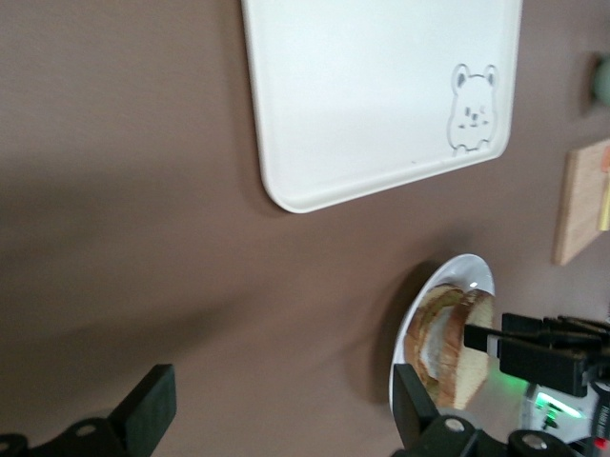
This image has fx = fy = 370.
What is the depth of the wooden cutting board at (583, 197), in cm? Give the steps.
True span ≈ 24.0 cm
Edges: (576, 254), (590, 145)
Apparent span = √((590 - 576)² + (254 - 145)²) = 110 px
Depth = focal length × true span / apparent span = 370 × 24.0 / 110 = 80.7 cm
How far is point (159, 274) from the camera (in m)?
0.23
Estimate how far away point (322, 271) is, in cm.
32.5
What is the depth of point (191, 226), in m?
0.24
